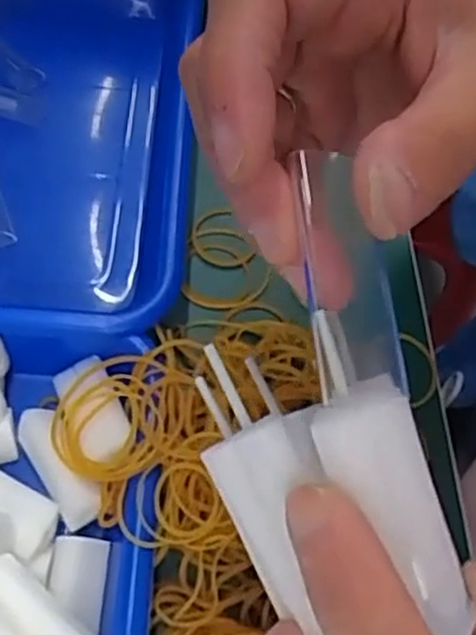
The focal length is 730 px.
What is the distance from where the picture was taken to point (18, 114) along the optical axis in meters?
0.36

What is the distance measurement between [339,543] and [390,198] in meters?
0.07

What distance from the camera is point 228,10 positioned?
142mm

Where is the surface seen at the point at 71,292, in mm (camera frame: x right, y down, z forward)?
(-76, -12, 335)

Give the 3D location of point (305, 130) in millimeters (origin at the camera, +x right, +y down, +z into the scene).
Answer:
(18, -50, 192)

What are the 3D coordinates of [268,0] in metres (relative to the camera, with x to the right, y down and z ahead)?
(0.006, -0.063, 0.138)

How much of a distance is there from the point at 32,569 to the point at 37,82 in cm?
23.7

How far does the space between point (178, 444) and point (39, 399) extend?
2.86 inches

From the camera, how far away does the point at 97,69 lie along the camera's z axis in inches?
15.47

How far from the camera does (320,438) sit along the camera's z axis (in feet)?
0.49

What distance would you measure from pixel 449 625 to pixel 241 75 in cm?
11.5

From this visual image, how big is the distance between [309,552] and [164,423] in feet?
0.48

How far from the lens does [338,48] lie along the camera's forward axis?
16.7cm

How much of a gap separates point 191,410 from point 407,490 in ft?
0.46

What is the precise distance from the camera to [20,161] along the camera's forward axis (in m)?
0.35

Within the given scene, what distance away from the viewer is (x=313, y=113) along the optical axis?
18.7cm

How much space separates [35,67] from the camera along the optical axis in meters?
0.38

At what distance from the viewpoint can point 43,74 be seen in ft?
1.24
